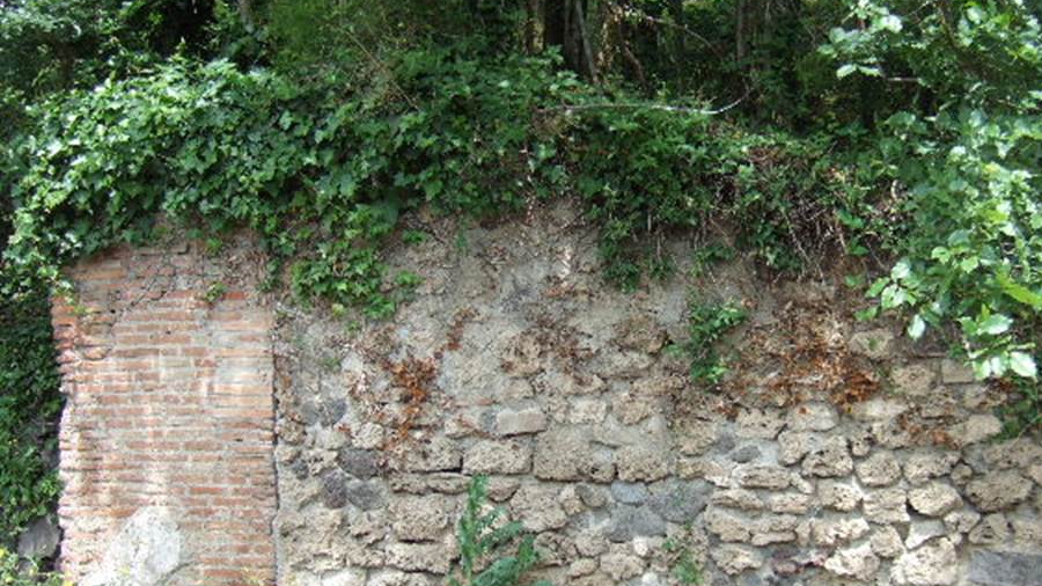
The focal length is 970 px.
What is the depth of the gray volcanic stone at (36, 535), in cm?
607.0
